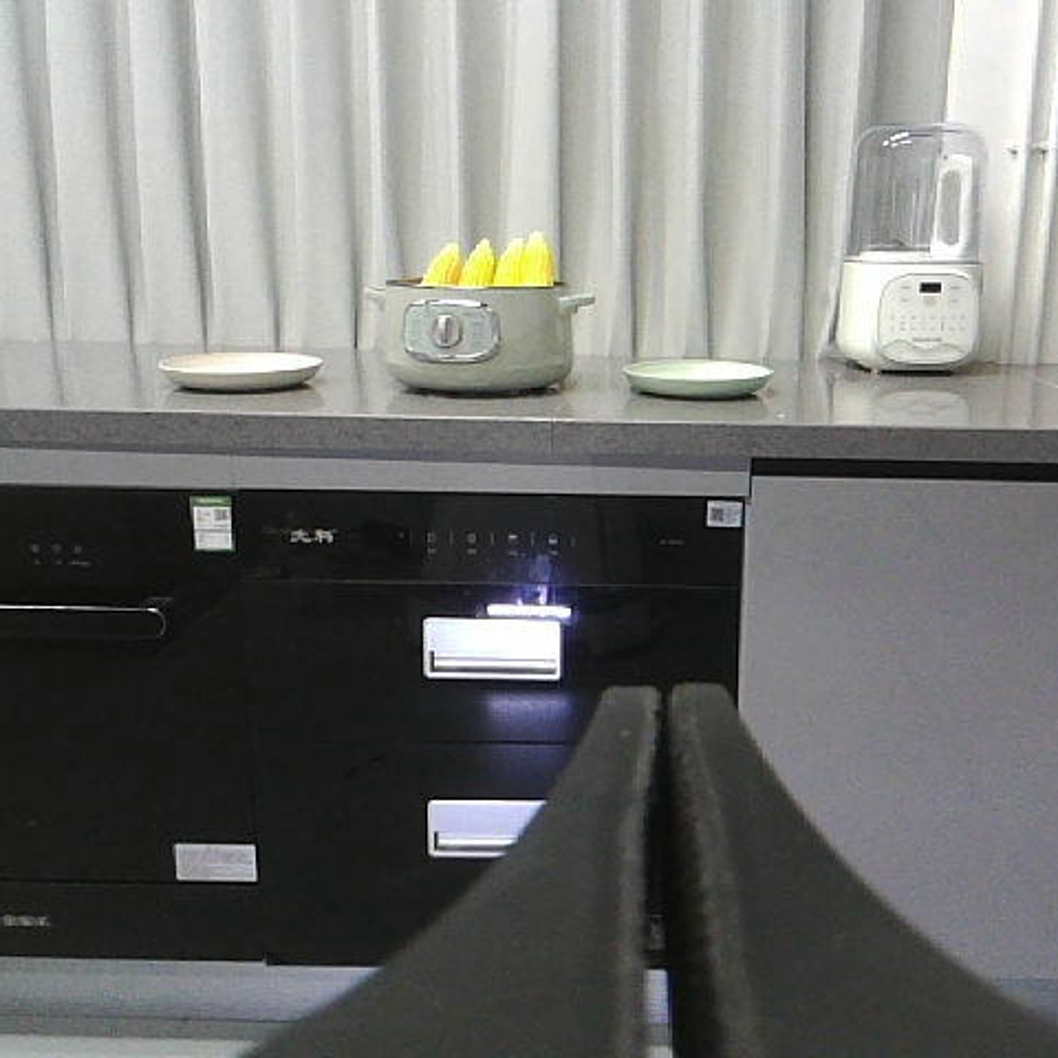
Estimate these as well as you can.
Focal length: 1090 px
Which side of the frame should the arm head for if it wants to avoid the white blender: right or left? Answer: left
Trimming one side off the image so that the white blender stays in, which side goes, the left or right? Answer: left
